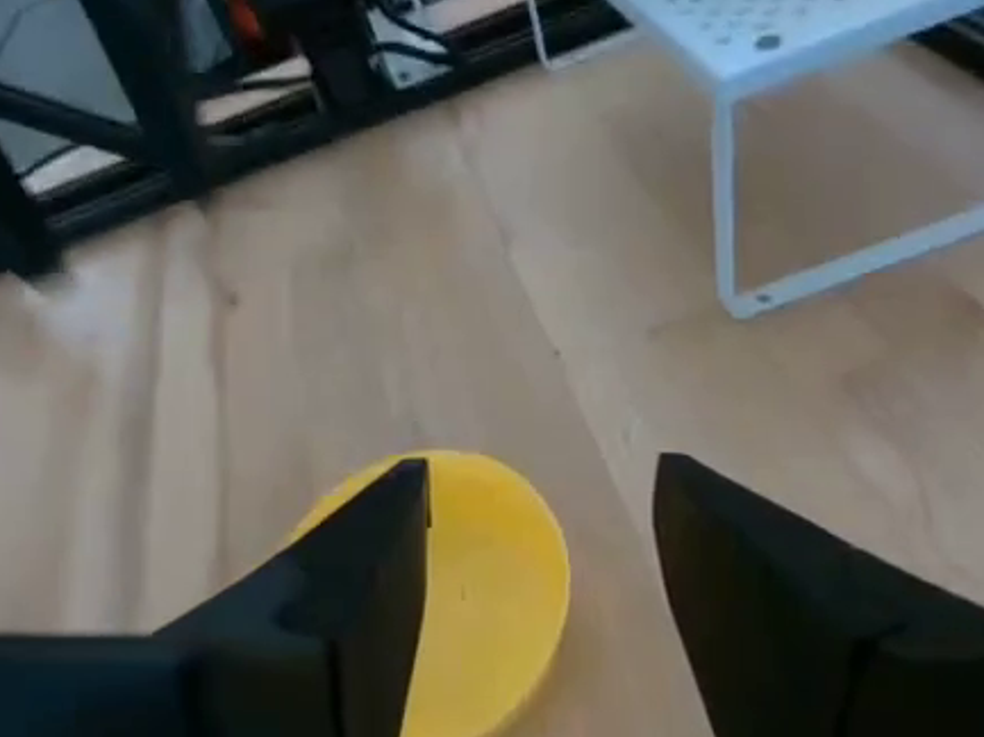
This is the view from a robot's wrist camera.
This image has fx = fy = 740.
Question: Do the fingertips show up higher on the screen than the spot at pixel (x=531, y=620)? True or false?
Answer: true

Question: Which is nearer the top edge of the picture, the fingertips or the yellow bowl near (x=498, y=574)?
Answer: the fingertips

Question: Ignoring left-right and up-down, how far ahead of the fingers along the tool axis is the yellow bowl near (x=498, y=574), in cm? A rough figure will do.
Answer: 17

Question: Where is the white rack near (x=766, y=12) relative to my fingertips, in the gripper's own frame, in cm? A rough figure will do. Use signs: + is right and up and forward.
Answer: 11, 8, 23

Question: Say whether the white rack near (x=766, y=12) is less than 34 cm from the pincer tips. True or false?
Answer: true

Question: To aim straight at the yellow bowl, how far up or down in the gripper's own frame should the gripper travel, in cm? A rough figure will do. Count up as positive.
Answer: -14

